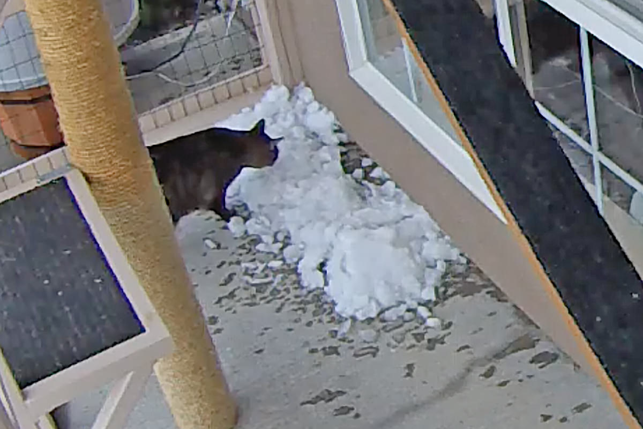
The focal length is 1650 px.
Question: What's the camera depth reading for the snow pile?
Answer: The distance between the lens and the snow pile is 4.79 m.

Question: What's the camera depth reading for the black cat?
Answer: The distance between the lens and the black cat is 4.88 m.

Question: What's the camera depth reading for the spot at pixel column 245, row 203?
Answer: The distance between the lens and the spot at pixel column 245, row 203 is 5.00 m.

